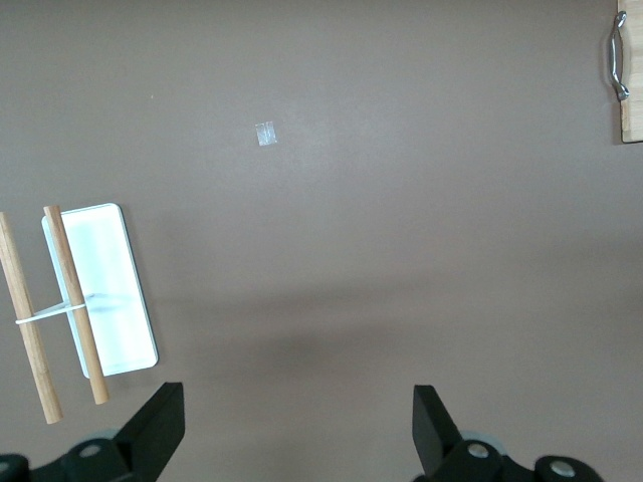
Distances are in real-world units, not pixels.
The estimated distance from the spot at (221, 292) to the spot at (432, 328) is 0.312 m.
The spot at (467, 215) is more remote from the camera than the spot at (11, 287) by 0.144 m.
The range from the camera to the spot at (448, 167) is 0.549 m.
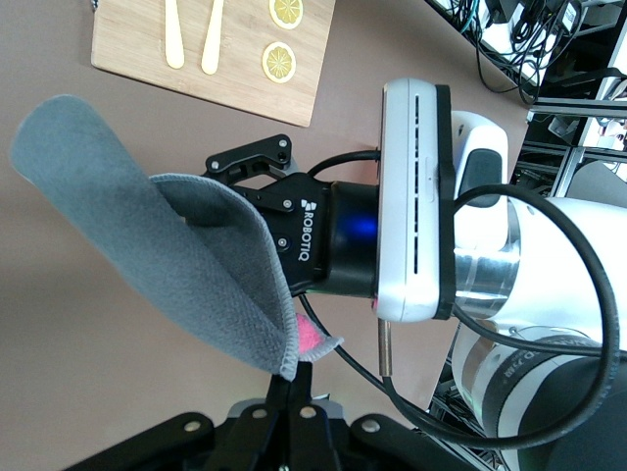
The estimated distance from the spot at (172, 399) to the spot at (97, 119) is 0.616 m.
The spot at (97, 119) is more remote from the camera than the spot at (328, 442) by 0.084 m.
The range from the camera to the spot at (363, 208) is 0.214 m.
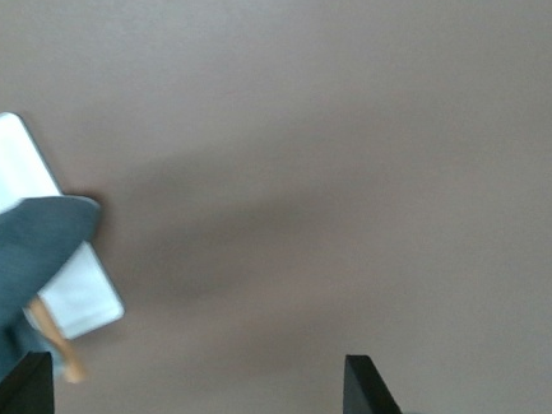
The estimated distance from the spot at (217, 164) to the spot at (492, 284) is 0.341 m.
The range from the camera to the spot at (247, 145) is 0.499 m.
